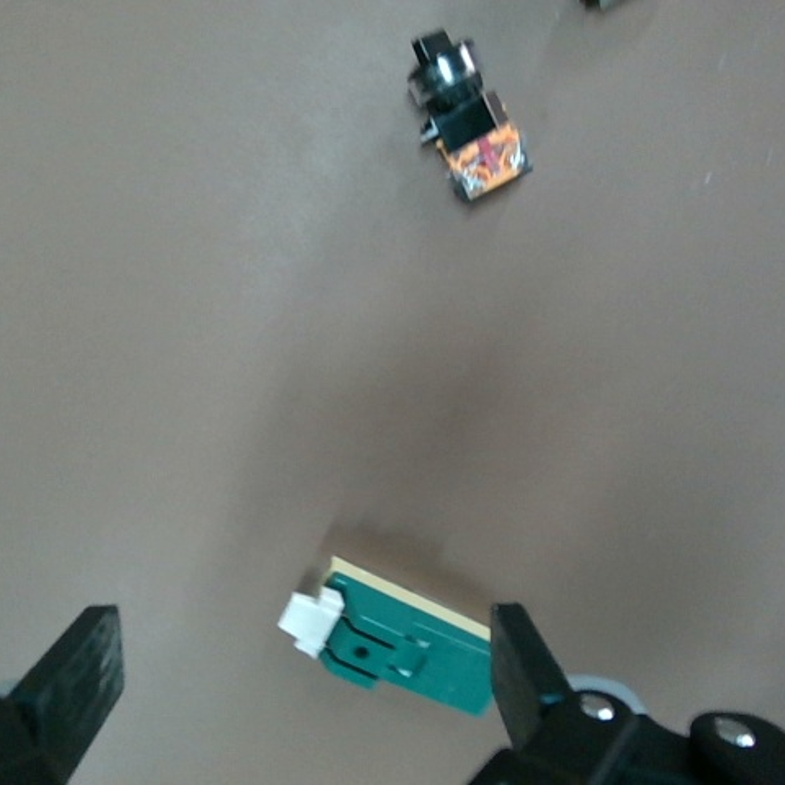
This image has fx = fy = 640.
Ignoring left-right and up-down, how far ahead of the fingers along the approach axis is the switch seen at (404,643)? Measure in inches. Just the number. 7.1
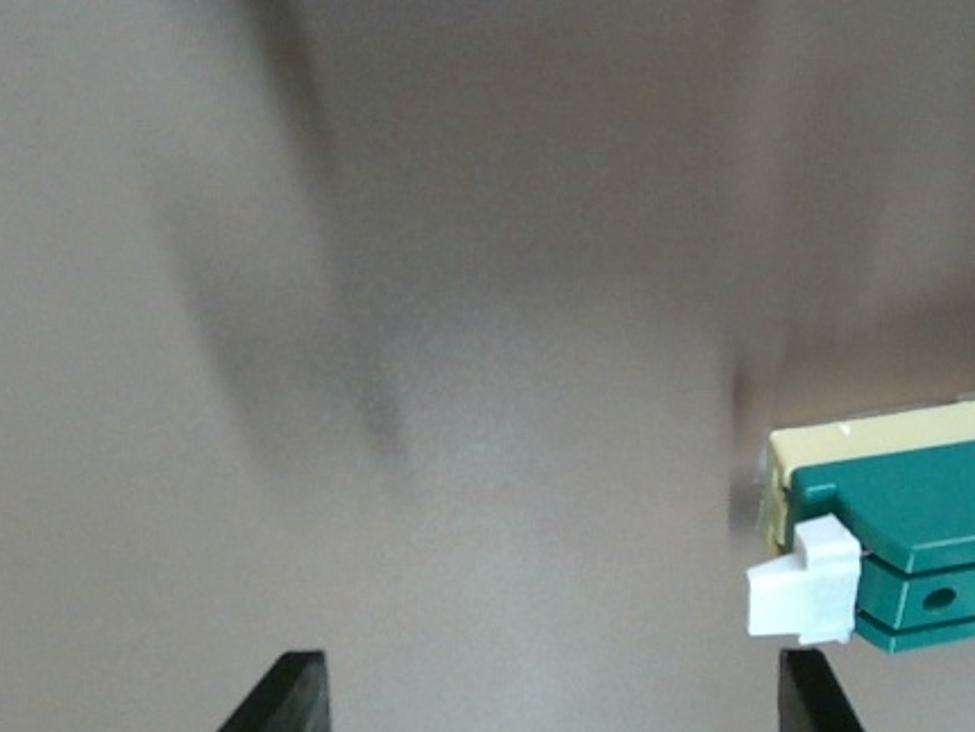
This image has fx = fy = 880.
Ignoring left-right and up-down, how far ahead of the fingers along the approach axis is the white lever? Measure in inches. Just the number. 1.9
